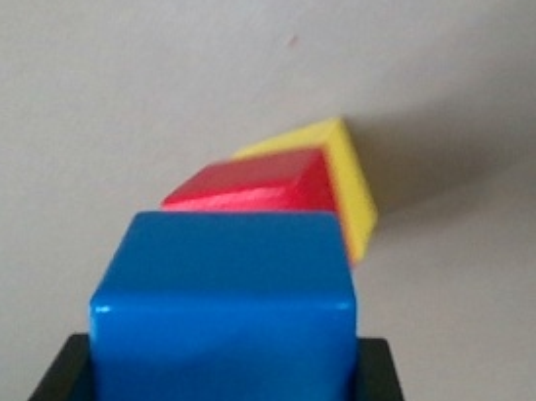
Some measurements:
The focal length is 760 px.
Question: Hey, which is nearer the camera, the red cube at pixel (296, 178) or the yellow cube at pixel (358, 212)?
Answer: red cube

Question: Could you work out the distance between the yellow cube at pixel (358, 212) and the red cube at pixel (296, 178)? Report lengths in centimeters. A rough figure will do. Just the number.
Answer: 8

